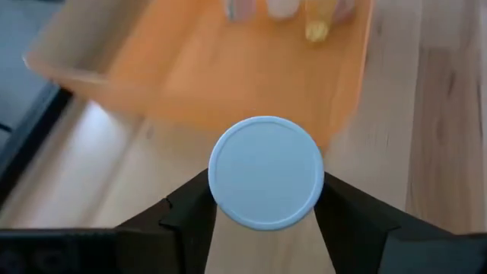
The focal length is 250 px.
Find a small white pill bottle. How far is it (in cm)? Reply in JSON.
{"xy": [266, 173], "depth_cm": 7.8}
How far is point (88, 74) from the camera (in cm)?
25.7
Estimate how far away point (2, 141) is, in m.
0.235
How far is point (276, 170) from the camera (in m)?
0.078
